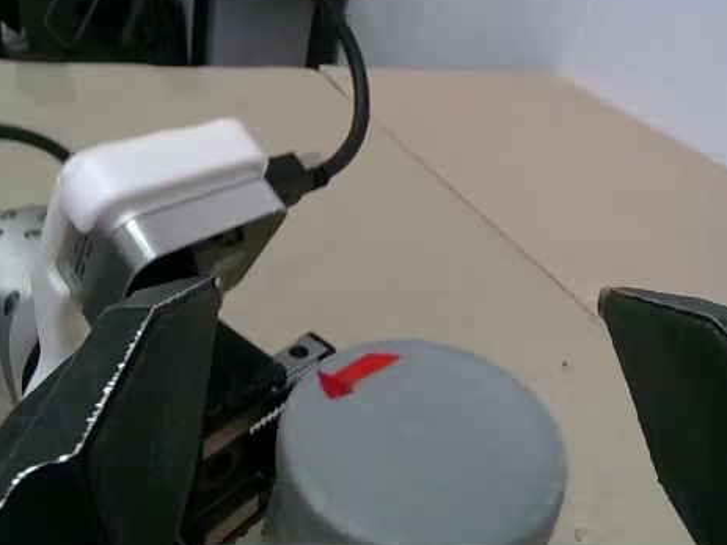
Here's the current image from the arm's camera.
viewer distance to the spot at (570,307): 40.5 centimeters
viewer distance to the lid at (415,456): 10.3 centimeters
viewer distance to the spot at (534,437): 10.8 centimeters
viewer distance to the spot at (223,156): 12.8 centimeters
